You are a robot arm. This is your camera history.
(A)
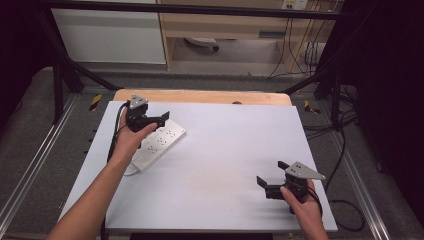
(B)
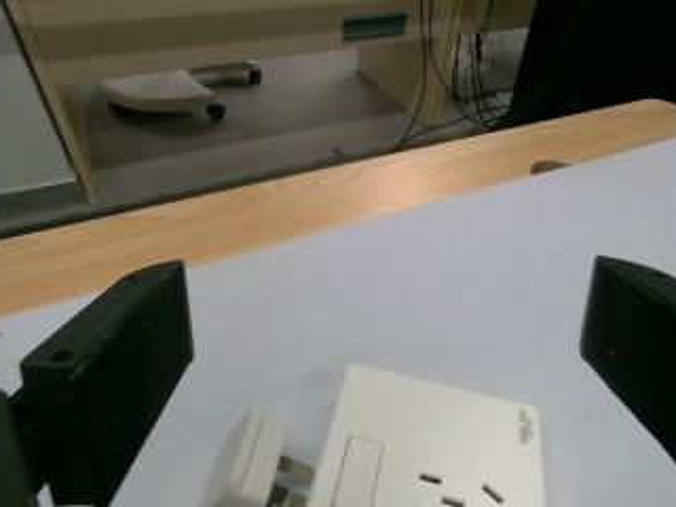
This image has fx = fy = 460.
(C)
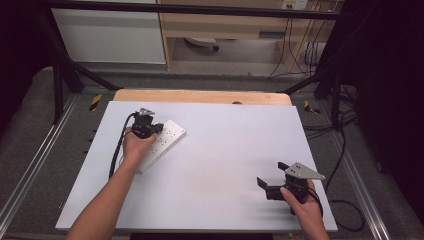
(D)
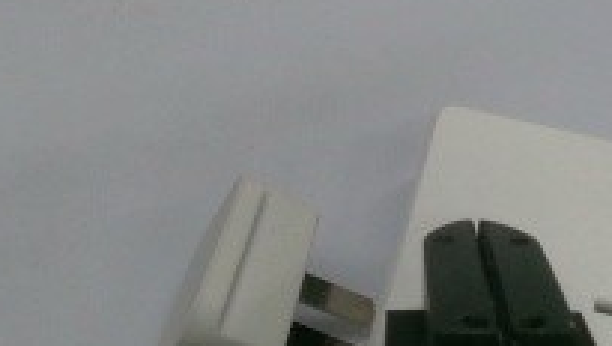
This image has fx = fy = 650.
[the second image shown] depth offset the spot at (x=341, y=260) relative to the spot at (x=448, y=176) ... -11.1 centimetres
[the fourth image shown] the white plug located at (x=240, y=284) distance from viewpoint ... 10.8 centimetres
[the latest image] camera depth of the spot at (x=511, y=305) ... 7.7 centimetres
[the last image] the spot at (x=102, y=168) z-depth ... 16.8 centimetres
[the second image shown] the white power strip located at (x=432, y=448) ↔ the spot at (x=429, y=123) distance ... 161.1 centimetres
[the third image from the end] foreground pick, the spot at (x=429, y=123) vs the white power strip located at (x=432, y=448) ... The white power strip located at (x=432, y=448)
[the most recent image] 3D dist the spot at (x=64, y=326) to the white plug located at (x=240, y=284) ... 5.4 centimetres
